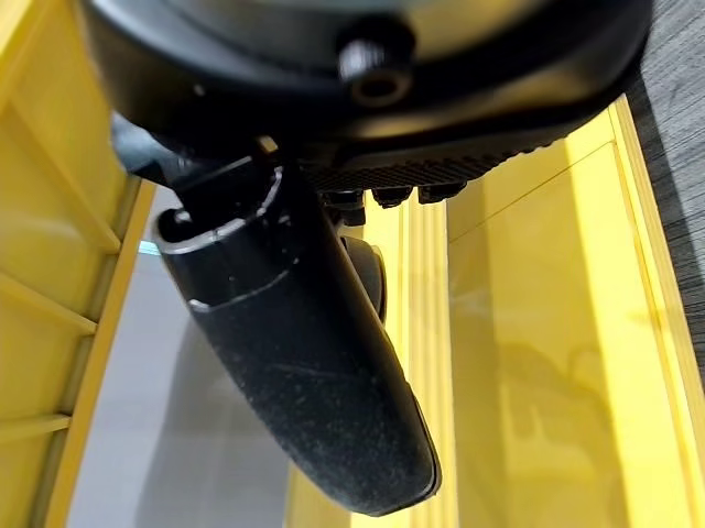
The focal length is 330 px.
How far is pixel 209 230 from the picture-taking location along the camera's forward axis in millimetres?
65

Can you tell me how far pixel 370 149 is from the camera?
62 millimetres

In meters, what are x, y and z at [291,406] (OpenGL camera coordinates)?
(-0.013, -0.029, -0.072)

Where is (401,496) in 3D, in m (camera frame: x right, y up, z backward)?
(0.013, -0.060, -0.089)

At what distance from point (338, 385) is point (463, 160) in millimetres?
55

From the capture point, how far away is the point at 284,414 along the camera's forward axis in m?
0.072

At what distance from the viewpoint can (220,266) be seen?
0.059 m

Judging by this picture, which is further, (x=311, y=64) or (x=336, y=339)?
(x=336, y=339)

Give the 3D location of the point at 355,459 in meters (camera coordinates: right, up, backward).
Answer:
(0.001, -0.045, -0.080)

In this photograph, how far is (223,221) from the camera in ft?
0.209

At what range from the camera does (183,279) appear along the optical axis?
0.198 ft

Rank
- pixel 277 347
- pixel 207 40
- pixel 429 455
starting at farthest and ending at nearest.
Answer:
pixel 429 455, pixel 277 347, pixel 207 40

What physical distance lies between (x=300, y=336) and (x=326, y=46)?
4.8 centimetres

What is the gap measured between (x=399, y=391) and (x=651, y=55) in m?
0.954

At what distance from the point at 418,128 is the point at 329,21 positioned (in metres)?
0.022

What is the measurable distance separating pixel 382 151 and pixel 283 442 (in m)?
0.068

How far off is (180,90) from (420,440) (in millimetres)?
93

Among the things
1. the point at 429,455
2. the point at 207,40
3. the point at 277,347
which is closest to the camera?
the point at 207,40

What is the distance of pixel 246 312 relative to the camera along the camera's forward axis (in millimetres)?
62

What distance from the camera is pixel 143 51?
46 mm

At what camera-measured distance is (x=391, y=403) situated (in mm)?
79

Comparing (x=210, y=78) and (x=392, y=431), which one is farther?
(x=392, y=431)
